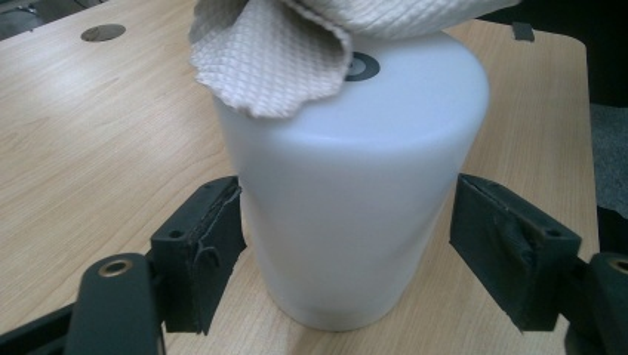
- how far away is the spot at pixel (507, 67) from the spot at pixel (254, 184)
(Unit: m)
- roughly 0.349 metres
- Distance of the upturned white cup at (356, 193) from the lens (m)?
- roughly 0.068 metres
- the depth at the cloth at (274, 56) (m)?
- roughly 0.076 metres
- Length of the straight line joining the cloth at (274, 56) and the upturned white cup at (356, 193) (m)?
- roughly 0.038 metres
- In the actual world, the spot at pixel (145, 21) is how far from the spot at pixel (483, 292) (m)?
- roughly 0.468 metres
